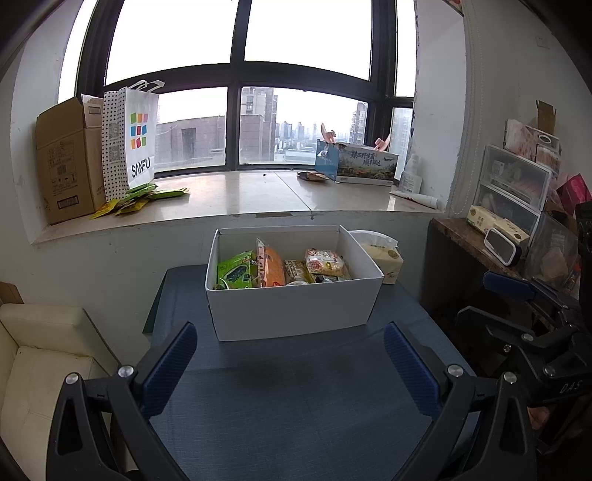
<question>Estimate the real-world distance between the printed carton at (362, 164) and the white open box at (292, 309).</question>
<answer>About 739 mm.</answer>
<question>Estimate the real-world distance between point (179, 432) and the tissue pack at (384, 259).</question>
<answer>About 526 mm.</answer>
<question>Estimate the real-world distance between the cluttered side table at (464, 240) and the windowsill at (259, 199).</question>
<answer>About 643 mm.</answer>
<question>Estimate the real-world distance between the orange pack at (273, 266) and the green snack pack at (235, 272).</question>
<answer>About 74 mm.</answer>
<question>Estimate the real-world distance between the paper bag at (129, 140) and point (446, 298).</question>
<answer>About 1630 mm.</answer>
